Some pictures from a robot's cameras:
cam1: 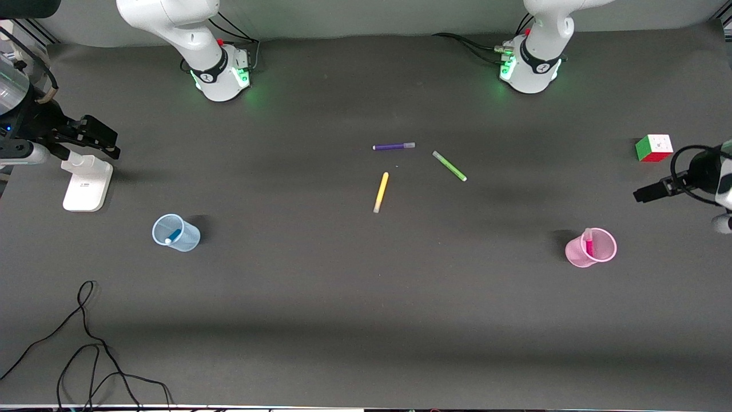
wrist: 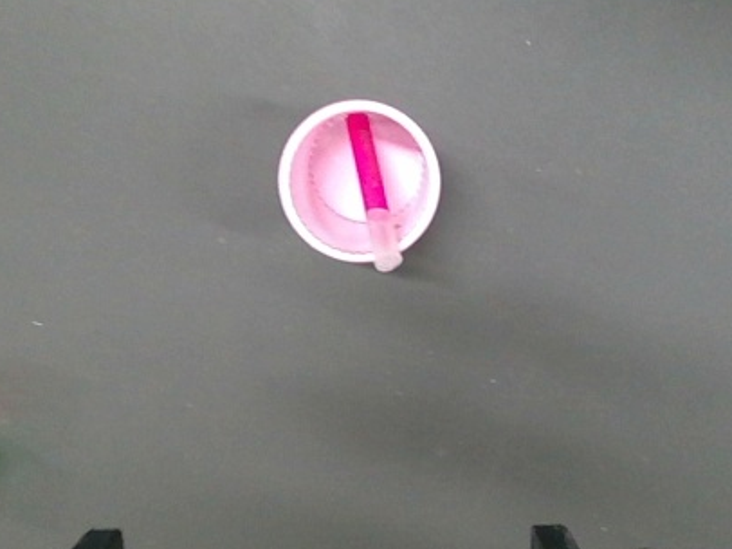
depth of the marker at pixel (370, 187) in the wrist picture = 45 cm
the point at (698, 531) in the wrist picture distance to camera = 54 cm
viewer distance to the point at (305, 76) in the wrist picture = 47 cm
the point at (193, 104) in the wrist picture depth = 48 cm
